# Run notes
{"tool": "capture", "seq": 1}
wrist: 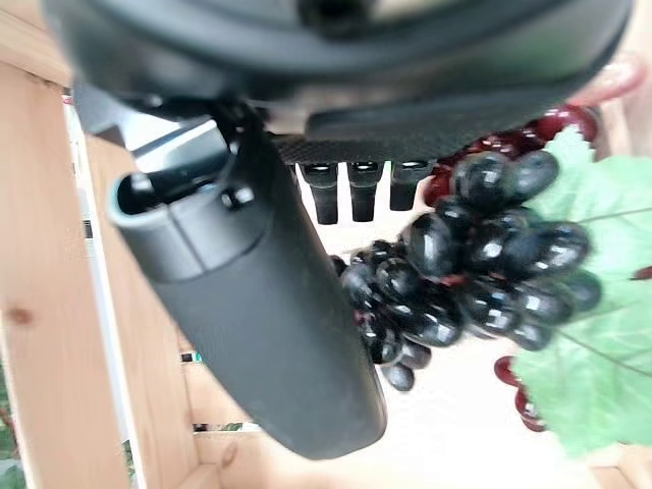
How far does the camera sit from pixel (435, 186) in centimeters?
15.9 cm
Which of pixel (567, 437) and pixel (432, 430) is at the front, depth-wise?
pixel (567, 437)
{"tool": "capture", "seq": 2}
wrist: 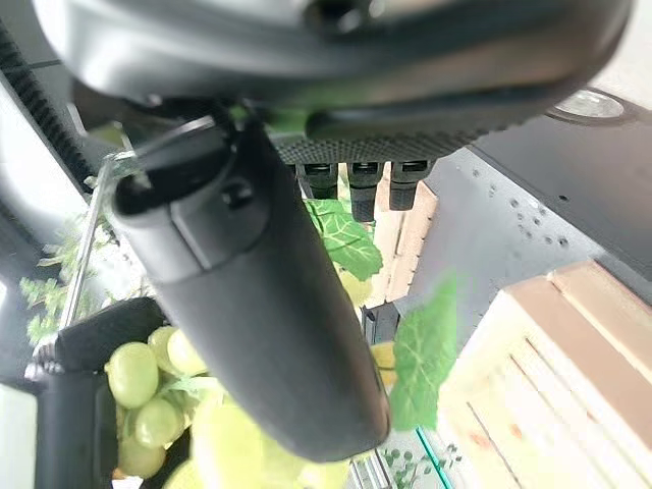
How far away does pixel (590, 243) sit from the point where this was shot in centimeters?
37.6 cm
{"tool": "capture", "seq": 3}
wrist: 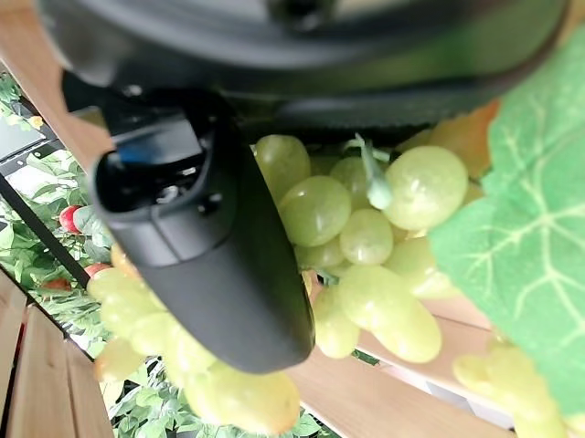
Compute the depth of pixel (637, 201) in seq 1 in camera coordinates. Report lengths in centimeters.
10.9 cm
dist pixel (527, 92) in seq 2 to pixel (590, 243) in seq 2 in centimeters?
44.0 cm
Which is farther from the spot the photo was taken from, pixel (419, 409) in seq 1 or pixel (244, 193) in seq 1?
pixel (419, 409) in seq 1
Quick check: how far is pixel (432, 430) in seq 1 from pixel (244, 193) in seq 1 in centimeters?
22.8 cm
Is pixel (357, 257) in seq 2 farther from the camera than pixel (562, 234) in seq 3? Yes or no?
yes
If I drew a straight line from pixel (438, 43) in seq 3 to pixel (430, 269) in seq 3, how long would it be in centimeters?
6.9 cm
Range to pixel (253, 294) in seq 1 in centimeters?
6.1 cm
